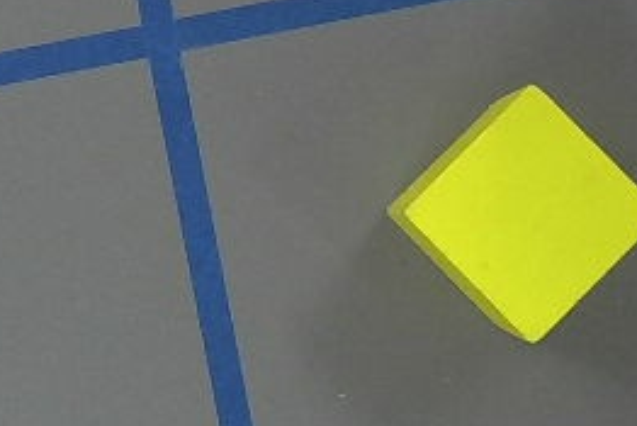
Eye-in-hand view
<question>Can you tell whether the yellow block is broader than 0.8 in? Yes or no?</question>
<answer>Yes</answer>
